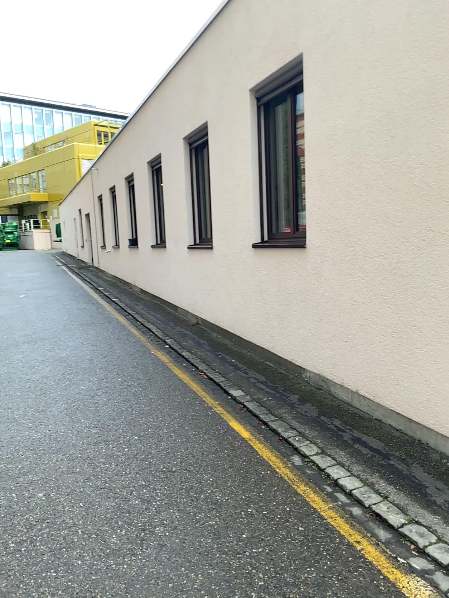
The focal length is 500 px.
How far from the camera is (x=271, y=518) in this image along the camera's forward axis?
8.87 ft

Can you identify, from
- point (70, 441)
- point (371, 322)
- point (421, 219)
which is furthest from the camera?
point (371, 322)

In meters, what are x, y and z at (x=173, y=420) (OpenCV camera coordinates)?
(-0.41, 1.05, 4.08)

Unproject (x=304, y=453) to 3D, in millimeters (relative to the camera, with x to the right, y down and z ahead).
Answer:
(563, 1125, 3477)

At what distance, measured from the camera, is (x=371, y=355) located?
12.9ft

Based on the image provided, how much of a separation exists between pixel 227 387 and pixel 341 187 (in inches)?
86.6

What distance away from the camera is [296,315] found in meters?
4.96

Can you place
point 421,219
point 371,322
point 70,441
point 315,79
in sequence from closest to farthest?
point 421,219 → point 70,441 → point 371,322 → point 315,79

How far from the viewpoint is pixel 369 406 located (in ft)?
13.2

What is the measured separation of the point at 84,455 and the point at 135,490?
0.62 m

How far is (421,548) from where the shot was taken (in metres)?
2.47

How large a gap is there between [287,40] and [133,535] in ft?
15.0

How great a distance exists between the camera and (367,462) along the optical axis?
129 inches

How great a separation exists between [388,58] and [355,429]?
2667 millimetres

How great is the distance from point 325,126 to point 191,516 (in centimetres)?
322

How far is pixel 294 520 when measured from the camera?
2684 mm

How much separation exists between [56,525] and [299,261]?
3.16 metres

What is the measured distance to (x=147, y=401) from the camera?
450cm

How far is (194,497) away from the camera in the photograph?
2.91m

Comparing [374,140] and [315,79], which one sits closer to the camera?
[374,140]

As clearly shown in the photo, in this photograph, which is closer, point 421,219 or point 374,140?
point 421,219

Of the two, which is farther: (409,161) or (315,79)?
(315,79)

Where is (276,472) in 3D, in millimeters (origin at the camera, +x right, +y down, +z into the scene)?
(341, 1169, 3236)
